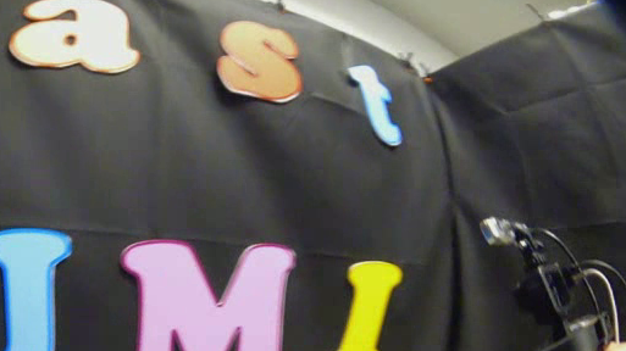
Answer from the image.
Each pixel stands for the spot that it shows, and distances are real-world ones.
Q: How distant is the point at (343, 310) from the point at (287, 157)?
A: They're about 38.9 cm apart.
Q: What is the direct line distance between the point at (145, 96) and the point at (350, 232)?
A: They're about 53.7 cm apart.
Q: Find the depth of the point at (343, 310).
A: The depth is 83.4 cm.
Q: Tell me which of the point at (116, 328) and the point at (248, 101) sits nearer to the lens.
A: The point at (116, 328).
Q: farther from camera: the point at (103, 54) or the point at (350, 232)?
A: The farther one is the point at (350, 232).
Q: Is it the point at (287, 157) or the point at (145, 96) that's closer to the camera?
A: The point at (145, 96) is closest.
